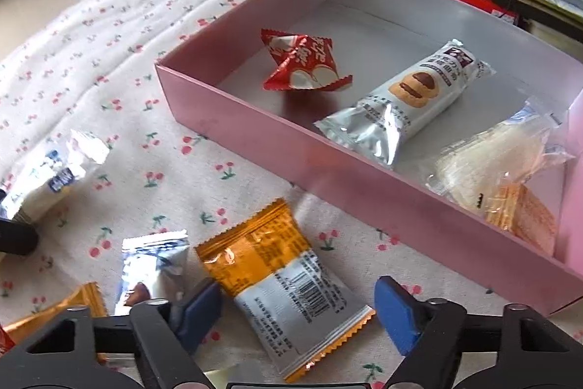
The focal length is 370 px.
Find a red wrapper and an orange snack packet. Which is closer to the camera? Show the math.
Red wrapper: pixel (305, 62), depth: about 20.7 cm
Orange snack packet: pixel (299, 310), depth: about 15.0 cm
Comparison: 15.0 < 20.7
Closer: orange snack packet
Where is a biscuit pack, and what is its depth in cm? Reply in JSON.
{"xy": [373, 128], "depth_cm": 19.0}
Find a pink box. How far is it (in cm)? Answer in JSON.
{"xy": [381, 22], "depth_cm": 28.5}
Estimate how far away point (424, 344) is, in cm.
7.2
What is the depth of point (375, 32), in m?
0.277
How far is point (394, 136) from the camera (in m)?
0.184
